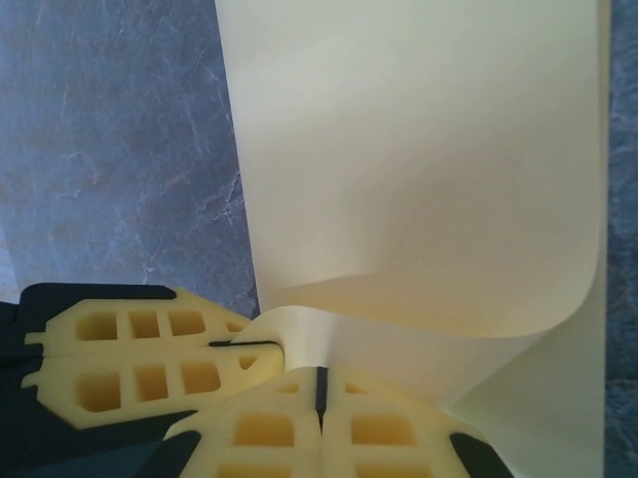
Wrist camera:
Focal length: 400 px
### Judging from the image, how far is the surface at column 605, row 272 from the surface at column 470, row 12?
49 mm

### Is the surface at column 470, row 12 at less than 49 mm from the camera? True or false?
False

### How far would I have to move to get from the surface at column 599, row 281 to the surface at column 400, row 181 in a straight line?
41 mm

